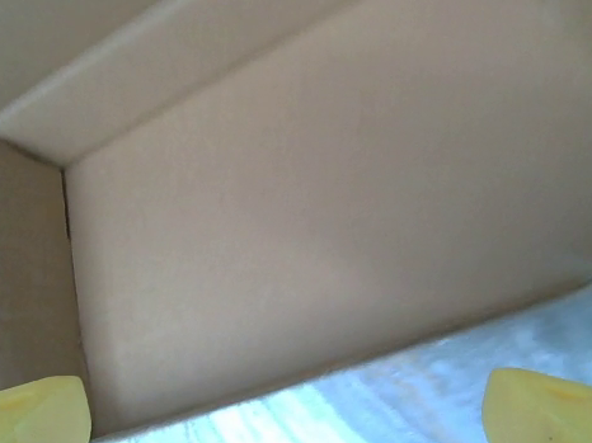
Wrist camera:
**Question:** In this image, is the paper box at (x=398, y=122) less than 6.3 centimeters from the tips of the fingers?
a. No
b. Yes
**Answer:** a. No

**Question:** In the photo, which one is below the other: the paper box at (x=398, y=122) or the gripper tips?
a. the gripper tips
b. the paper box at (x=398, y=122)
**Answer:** a. the gripper tips

